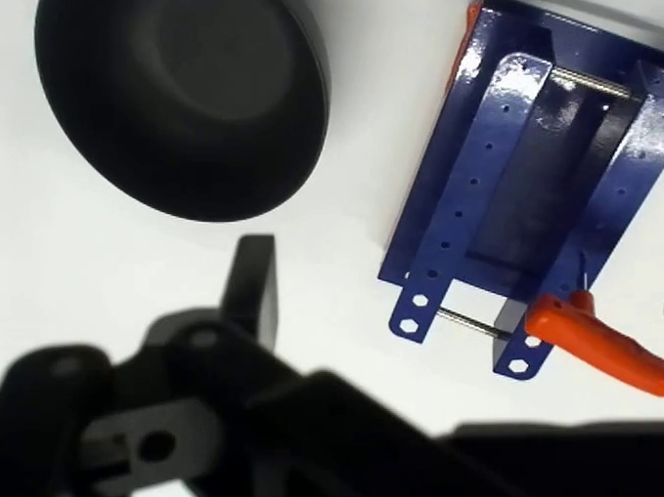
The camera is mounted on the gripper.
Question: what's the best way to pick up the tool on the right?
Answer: grip it by its handle

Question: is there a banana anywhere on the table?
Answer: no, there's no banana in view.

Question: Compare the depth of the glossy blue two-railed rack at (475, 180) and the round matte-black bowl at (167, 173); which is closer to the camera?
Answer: glossy blue two-railed rack

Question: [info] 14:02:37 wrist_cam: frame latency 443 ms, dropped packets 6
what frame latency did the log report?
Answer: the log reported a frame latency of 443 ms.

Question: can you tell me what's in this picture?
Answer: a dark bowl and a blue metal rack holding a tool with an orange handle sit on a white surface, with part of a black gripper in the foreground.

